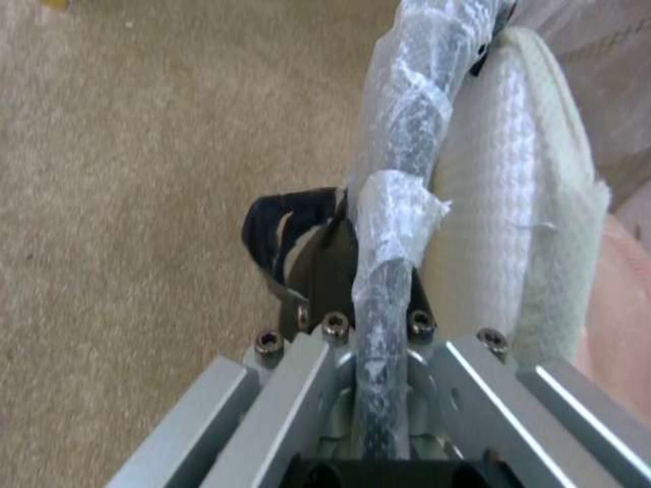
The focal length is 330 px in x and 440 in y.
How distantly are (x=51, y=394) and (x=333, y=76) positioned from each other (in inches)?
19.20

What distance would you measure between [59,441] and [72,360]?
0.05 meters

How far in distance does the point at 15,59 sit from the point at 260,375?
0.48 m

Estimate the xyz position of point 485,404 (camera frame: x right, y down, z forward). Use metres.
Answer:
(0.037, 0.027, 0.075)

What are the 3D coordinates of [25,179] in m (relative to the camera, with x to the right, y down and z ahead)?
(-0.317, -0.054, 0.349)

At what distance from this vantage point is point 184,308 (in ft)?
1.21

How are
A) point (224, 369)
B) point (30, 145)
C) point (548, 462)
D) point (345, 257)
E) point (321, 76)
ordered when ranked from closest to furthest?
point (548, 462)
point (224, 369)
point (345, 257)
point (30, 145)
point (321, 76)

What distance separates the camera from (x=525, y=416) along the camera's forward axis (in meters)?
0.07

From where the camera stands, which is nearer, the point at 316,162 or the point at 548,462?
the point at 548,462

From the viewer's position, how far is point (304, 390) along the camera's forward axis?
0.247ft

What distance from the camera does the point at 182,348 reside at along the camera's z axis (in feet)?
1.17

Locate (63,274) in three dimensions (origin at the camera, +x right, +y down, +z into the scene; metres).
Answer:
(-0.266, 0.021, 0.336)

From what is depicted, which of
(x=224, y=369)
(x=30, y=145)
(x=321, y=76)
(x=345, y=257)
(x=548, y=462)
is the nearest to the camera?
(x=548, y=462)

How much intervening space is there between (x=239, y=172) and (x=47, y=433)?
28.2cm

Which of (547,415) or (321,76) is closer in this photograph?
(547,415)

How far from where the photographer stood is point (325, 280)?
4.73 inches

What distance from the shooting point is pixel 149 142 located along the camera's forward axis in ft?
1.34

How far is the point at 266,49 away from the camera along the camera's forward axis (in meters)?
0.52

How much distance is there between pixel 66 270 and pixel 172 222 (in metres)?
0.11

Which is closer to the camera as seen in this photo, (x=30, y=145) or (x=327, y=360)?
(x=327, y=360)

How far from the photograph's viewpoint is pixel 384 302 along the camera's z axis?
100mm

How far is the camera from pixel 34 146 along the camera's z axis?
1.185 feet

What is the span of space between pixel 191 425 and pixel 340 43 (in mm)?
604
